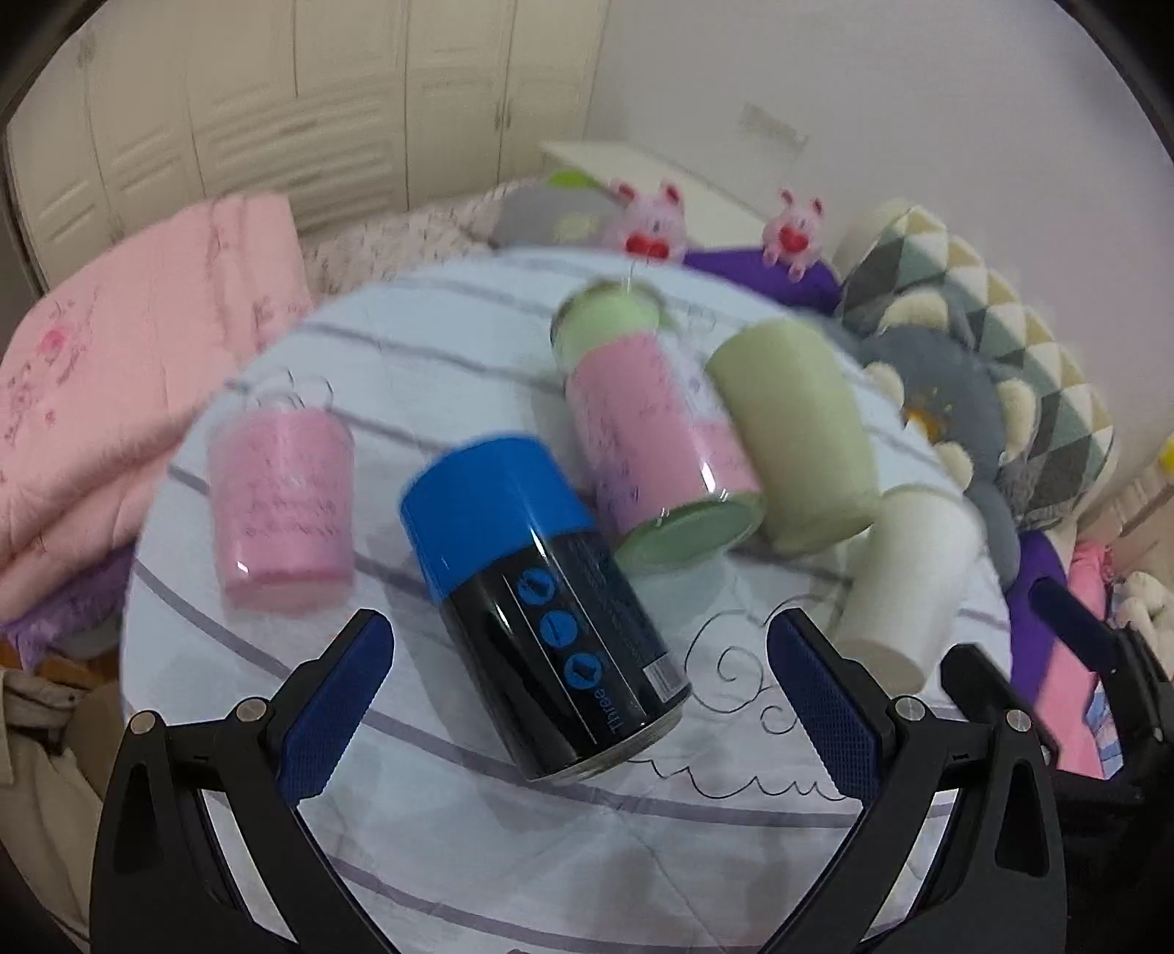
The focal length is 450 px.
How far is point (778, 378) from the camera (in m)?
0.195
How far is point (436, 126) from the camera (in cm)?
124.0
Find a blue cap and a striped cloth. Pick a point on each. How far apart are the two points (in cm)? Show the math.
Blue cap: at (495, 508), depth: about 13.9 cm
Striped cloth: at (514, 867), depth: about 12.1 cm
Gap in the image plane: about 13.4 cm
Depth gap = 13.9 - 12.1 = 1.8 cm
Total distance = sqrt(gap in the image plane^2 + depth gap^2) = sqrt(13.4^2 + 1.8^2) = 13.5 cm
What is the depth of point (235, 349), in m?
0.503
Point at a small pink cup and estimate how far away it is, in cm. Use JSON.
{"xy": [283, 503], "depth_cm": 13.5}
